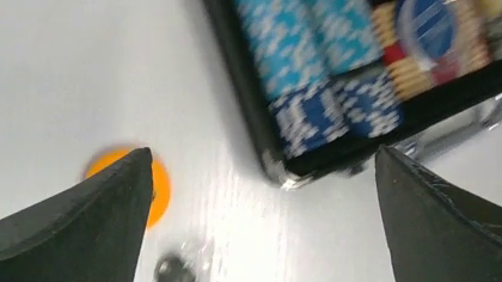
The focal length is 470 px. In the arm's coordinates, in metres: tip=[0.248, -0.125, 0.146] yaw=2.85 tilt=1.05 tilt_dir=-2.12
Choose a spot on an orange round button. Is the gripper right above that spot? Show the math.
Orange round button: pixel (161, 185)
Where the gripper would land: (171, 160)
Gap right in the picture ≈ -0.005 m
Gap up in the picture ≈ -0.014 m
Picture right, in the arm's axes = (cos(yaw), sin(yaw)) = (cos(2.85), sin(2.85)) = (-0.958, 0.287)
Picture up, in the arm's axes = (-sin(yaw), cos(yaw)) = (-0.287, -0.958)
Move = gap right · picture right + gap up · picture up = -0.005 · (-0.958, 0.287) + (-0.014) · (-0.287, -0.958) = (0.009, 0.012) m
Target = tip + move = (0.248, -0.125) + (0.009, 0.012) = (0.257, -0.113) m
Length of the move = √(0.009² + 0.012²) = 0.015 m
Lined up (within 0.02 m)? 0.015 < 0.02, so yes
